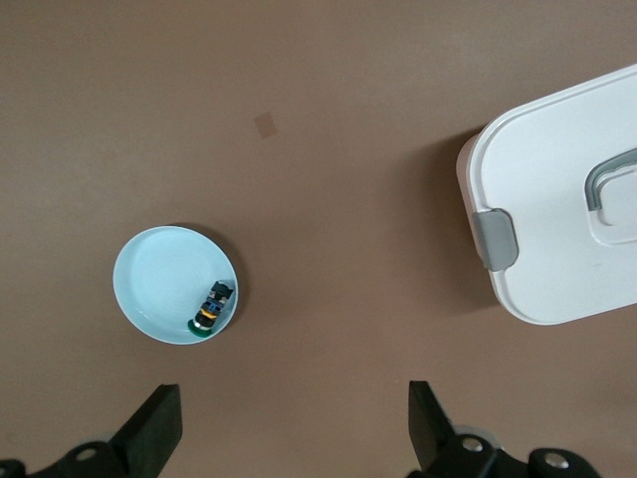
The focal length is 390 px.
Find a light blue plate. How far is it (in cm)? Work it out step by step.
Location: (169, 266)
Opposite edges: (119, 257), (233, 314)
Span in the image = sqrt((233 - 119)**2 + (314 - 257)**2) = 127 px
Real span ~ 18.3 cm
Depth = focal length * real span / span in the image = 390 * 18.3 / 127 = 56.2 cm
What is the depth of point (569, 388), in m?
0.60
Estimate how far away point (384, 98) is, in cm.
50.9
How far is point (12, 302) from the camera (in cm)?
59.7
